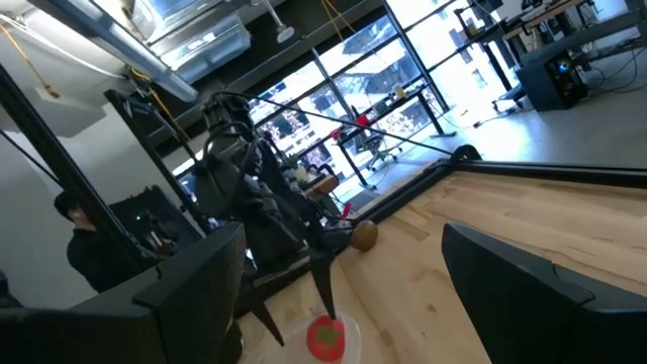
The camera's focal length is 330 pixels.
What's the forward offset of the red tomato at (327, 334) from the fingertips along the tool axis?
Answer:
about 21.7 centimeters
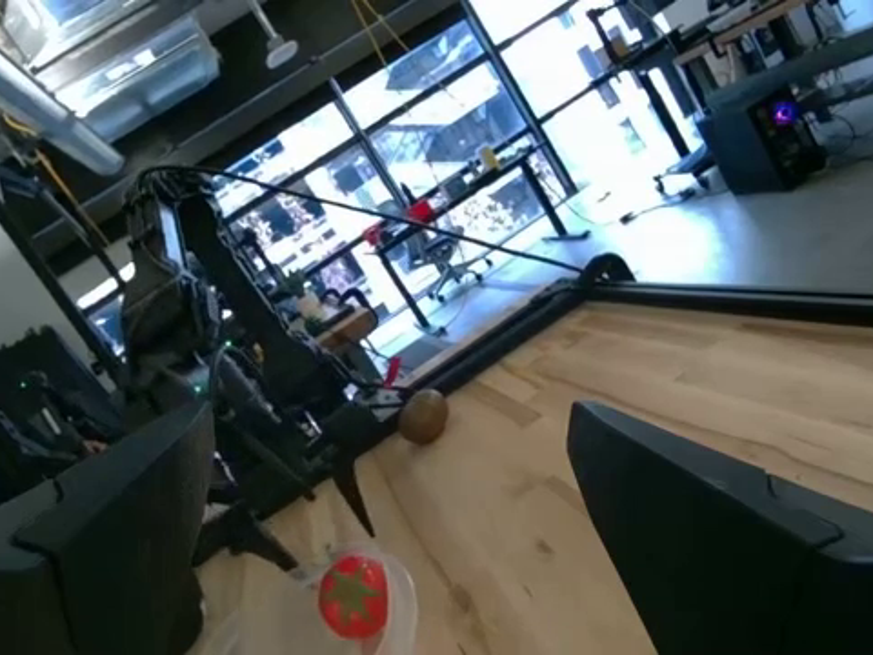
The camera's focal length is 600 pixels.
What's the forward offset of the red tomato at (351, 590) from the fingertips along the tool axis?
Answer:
about 22.2 centimeters
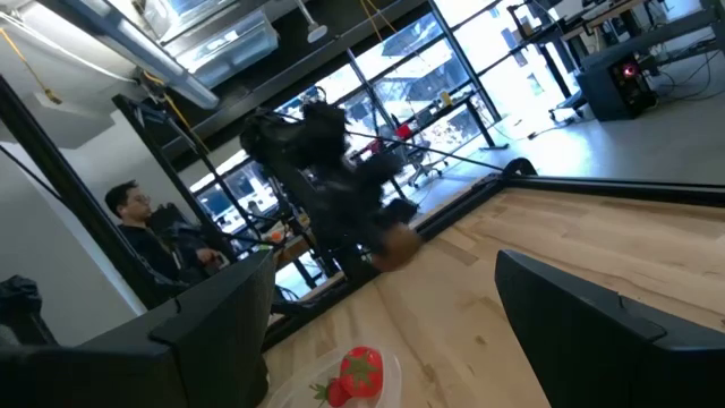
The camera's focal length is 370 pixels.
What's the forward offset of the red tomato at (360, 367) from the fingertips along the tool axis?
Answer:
about 22.2 centimeters
